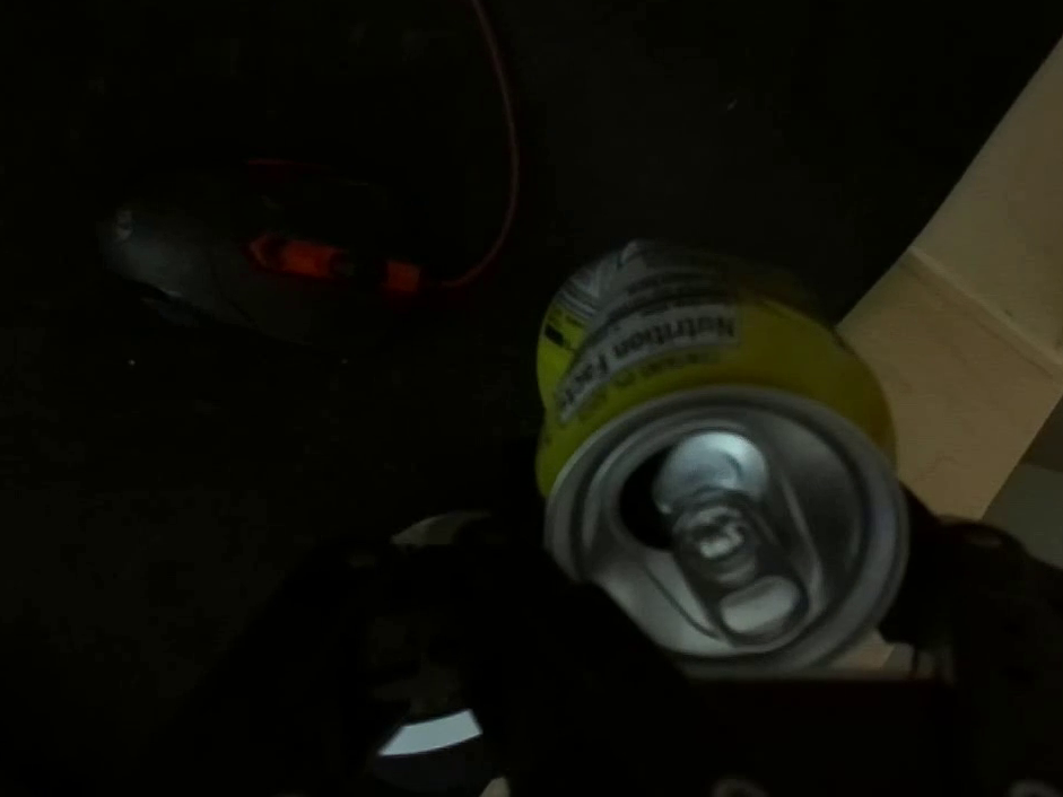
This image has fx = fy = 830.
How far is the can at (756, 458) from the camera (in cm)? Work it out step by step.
Physical size ≈ 5.5 cm
Opposite edges: (536, 458), (894, 458)
Size in the image = 894 - 536 = 358 px
Distance = focal length × physical size / size in the image = 830 × 5.5 / 358 = 12.8 cm
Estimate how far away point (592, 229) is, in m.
0.33
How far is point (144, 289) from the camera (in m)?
0.30
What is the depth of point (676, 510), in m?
0.13
